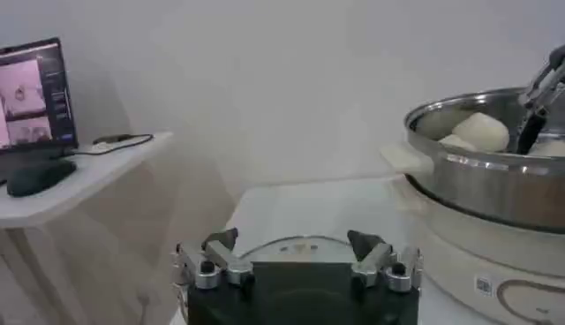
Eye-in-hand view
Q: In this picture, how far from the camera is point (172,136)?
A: 69.3 cm
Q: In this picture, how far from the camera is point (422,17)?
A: 59.9 cm
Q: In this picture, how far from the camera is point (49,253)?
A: 117.6 cm
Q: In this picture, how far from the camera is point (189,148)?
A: 85.0 cm
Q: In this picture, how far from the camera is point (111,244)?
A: 107.5 cm
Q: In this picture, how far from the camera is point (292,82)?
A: 71.4 cm
